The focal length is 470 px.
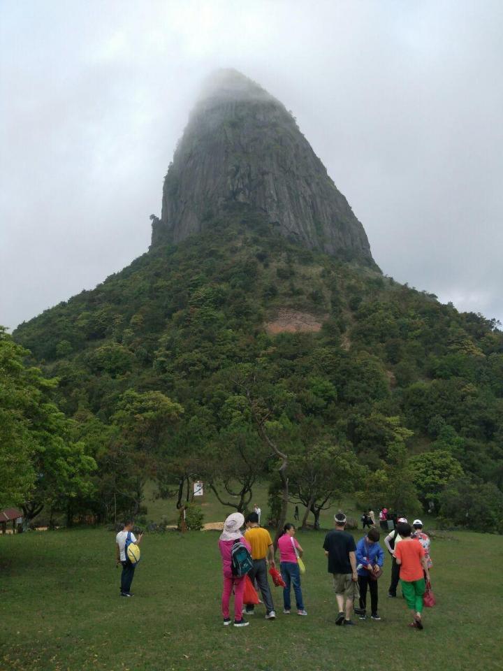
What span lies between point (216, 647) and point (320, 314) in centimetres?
7232

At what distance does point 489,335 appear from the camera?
74.2 metres

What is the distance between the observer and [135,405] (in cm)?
4672

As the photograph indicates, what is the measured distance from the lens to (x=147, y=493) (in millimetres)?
36844

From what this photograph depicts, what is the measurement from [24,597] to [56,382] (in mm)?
8923

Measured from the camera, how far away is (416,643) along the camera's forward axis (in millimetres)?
6535

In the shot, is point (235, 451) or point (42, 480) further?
point (235, 451)

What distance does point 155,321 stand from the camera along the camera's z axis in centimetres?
7512

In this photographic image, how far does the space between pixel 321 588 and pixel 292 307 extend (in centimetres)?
6731

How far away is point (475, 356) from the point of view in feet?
219

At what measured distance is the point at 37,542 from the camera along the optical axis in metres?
18.2

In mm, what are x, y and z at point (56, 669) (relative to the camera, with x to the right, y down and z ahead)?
(-2297, 3937, 5594)

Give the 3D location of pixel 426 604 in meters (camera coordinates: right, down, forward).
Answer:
(3.36, 5.15, 9.09)

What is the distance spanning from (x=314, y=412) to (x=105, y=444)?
29107mm

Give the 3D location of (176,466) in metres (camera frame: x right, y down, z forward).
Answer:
(-4.25, 7.42, 26.83)

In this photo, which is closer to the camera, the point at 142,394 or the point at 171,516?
the point at 171,516

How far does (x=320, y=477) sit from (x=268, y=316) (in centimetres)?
4837

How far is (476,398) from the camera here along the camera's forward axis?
53.9 meters

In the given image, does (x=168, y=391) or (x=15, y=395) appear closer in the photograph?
(x=15, y=395)

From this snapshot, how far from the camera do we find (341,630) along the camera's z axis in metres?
7.00

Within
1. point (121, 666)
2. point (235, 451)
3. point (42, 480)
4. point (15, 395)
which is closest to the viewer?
point (121, 666)

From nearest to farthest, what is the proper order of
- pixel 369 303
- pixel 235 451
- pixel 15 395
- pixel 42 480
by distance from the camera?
pixel 15 395
pixel 42 480
pixel 235 451
pixel 369 303

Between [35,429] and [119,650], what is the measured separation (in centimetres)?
992
